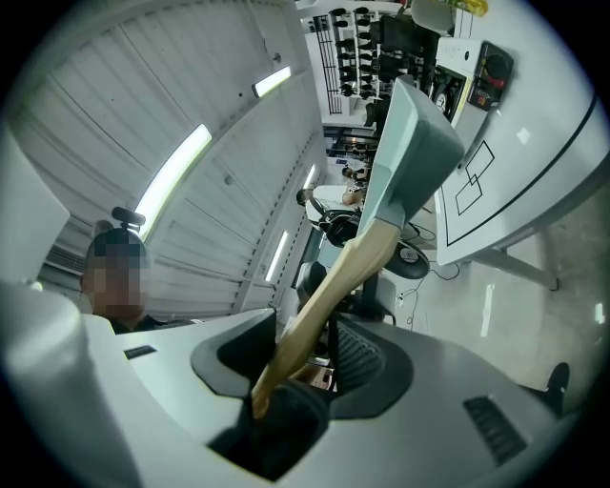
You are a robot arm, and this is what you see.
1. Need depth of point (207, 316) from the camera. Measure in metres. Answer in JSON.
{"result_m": 2.011}
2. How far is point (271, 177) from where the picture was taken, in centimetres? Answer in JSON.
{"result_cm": 281.9}
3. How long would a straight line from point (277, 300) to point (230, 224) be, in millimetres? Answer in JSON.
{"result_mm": 2724}
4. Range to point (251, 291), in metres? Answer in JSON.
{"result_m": 3.047}
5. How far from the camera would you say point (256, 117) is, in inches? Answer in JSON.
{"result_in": 75.1}
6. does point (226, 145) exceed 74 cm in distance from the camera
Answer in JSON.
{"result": true}
